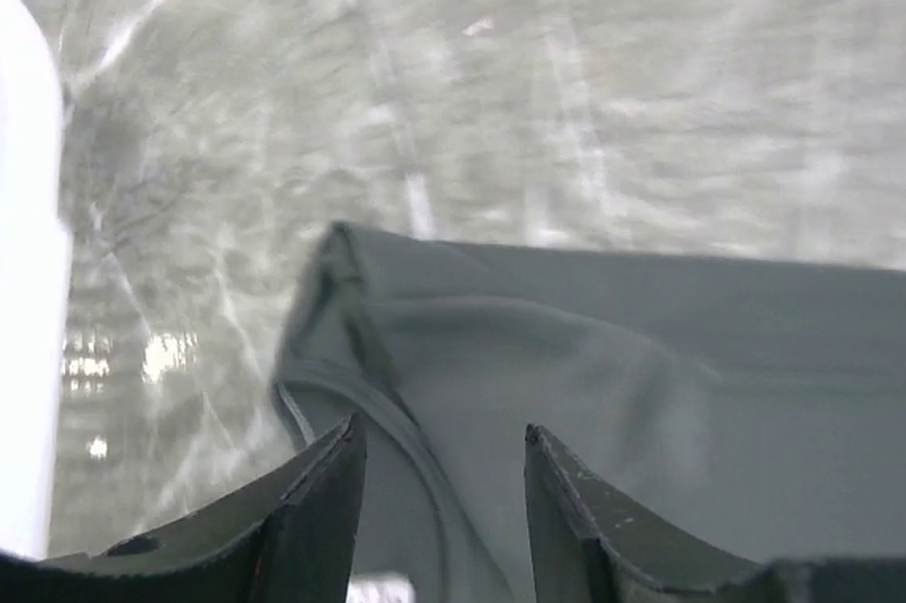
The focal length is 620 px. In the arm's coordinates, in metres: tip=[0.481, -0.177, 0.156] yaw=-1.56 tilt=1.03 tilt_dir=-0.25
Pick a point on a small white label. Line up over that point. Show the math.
Small white label: pixel (381, 600)
Spot straight below the gripper: (333, 428)
Gap right in the image ≈ 0.024 m
Gap up in the image ≈ -0.074 m
Image right, in the arm's axes = (cos(yaw), sin(yaw)) = (cos(-1.56), sin(-1.56)) = (0.011, -1.000)
Image up, in the arm's axes = (-sin(yaw), cos(yaw)) = (1.000, 0.011)
Move = gap right · image right + gap up · image up = 0.024 · (0.011, -1.000) + (-0.074) · (1.000, 0.011) = (-0.074, -0.025) m
Target = tip + move = (0.481, -0.177) + (-0.074, -0.025) = (0.407, -0.202) m
Length of the move = √((-0.074)² + (-0.025)²) = 0.078 m
Lined up before moving (within 0.02 m)? 0.078 ≥ 0.02, so no
